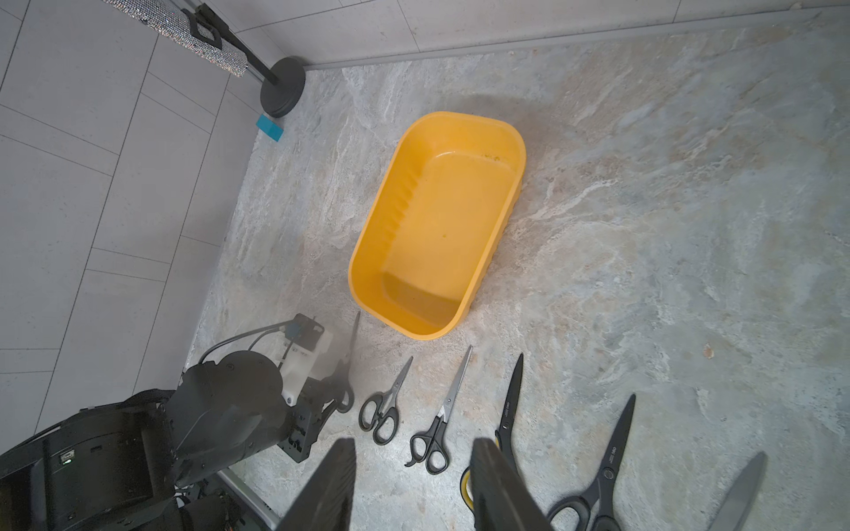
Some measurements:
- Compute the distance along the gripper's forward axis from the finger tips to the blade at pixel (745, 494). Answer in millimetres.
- approximately 90 mm
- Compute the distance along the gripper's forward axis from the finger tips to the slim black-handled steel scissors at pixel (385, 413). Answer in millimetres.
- approximately 233 mm
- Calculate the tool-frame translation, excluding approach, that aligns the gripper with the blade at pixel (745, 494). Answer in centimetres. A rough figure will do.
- right by 28 cm and down by 18 cm
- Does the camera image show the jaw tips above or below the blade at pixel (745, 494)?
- above
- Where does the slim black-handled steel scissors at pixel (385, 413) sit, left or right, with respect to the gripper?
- left
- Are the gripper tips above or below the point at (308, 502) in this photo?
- above
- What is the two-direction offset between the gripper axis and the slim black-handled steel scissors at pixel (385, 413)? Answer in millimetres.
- left by 39 mm and down by 254 mm
